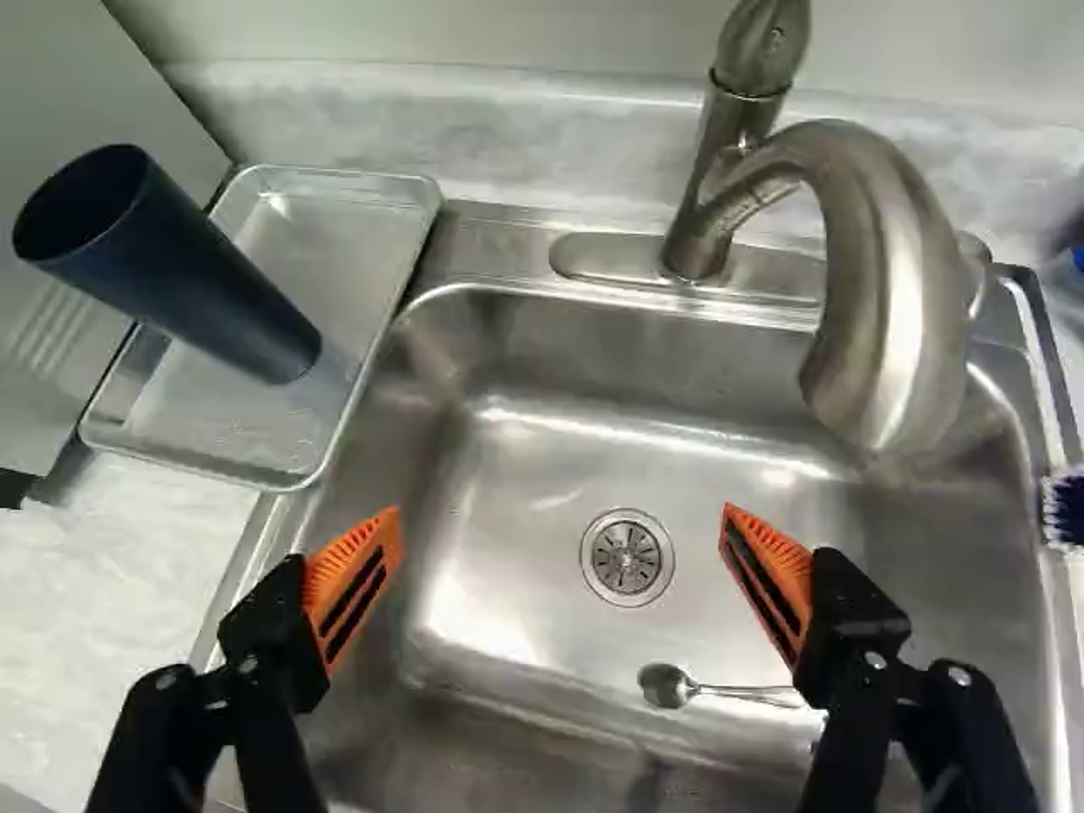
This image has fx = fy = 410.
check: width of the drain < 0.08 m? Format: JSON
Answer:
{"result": false}
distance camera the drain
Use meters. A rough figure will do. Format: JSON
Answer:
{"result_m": 0.50}
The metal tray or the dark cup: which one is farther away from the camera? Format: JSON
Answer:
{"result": "metal tray"}
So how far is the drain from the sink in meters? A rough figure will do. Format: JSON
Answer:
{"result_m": 0.16}
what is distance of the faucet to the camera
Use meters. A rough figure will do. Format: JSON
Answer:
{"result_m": 0.13}
